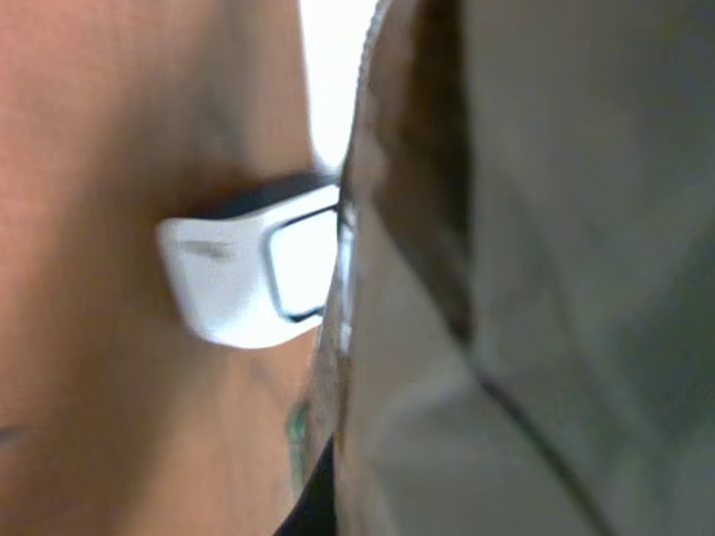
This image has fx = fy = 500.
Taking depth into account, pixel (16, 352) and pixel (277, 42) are 25.1 centimeters apart.
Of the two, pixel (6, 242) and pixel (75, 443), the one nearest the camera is pixel (6, 242).
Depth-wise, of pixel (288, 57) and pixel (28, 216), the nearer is pixel (28, 216).
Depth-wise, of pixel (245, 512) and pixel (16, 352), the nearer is pixel (16, 352).
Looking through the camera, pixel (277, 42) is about 34.9 centimeters away.
